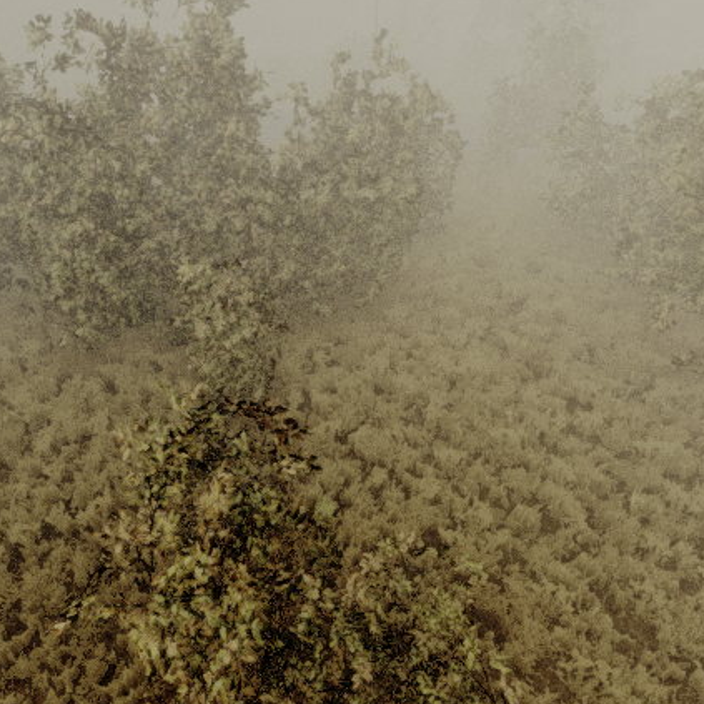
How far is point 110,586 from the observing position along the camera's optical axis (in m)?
7.27

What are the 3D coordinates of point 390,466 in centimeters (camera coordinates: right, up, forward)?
(62, -197, 923)

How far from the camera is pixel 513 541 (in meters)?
8.16

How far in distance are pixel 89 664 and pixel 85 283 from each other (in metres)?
7.32

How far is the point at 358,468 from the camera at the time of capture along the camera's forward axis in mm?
9517

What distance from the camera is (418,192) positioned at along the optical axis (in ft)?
39.4

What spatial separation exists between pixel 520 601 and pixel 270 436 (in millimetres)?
4552

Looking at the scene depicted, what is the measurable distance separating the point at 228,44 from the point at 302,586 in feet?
30.2

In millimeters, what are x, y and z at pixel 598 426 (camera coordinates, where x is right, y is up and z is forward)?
(4266, -1305, 9707)

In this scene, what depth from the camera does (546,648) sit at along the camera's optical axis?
23.0 ft

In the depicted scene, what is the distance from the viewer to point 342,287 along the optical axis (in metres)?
12.6

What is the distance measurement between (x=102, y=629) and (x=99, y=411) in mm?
3982

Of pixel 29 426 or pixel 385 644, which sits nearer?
pixel 385 644

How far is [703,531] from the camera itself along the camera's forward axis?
27.7 feet

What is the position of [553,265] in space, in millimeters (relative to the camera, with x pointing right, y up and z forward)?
(5451, 2383, 15073)

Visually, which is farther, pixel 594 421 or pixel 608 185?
pixel 608 185

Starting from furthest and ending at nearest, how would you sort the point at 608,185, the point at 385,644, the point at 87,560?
the point at 608,185
the point at 87,560
the point at 385,644

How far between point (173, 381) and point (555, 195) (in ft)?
39.3

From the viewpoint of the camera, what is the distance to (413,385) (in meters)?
11.0

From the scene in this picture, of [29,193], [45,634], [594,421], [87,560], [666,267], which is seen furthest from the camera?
[666,267]

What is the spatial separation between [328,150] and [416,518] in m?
8.22

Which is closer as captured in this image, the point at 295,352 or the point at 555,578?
the point at 555,578
